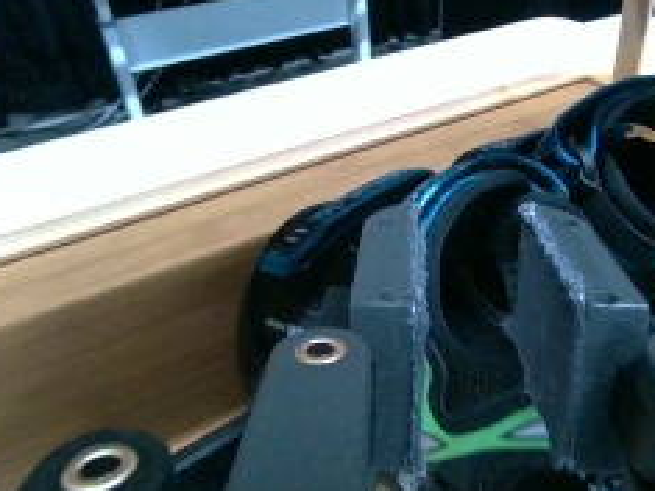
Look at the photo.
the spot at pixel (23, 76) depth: 205.1 centimeters
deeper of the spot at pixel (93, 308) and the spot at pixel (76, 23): the spot at pixel (76, 23)
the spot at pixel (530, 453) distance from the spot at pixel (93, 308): 20.2 centimeters
